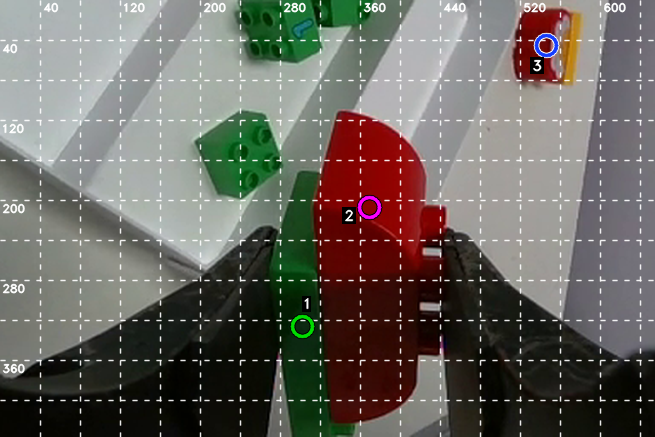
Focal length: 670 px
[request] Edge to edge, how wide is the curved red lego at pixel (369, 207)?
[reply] 2.3 cm
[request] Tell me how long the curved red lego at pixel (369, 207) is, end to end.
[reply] 6.6 cm
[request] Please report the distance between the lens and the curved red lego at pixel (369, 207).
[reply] 11.9 cm
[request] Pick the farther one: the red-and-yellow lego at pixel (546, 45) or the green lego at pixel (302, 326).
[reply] The red-and-yellow lego
